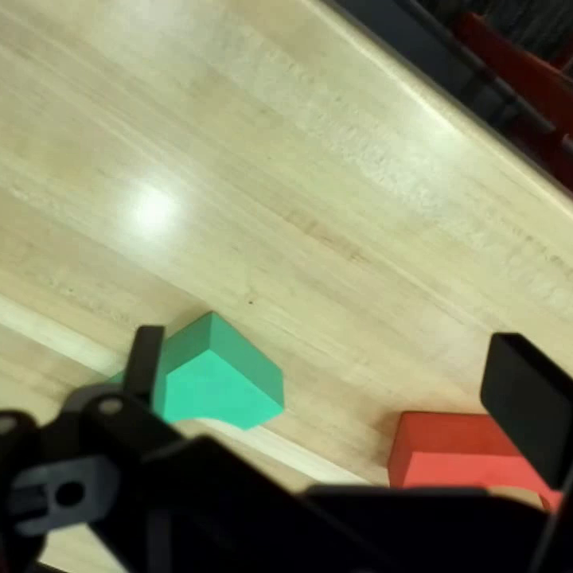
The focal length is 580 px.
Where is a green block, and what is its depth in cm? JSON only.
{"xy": [223, 391], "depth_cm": 37.5}
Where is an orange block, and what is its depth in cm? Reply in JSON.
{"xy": [454, 461], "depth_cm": 40.2}
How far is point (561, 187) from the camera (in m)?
0.325
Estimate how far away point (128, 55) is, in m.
0.289
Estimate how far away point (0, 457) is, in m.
0.096
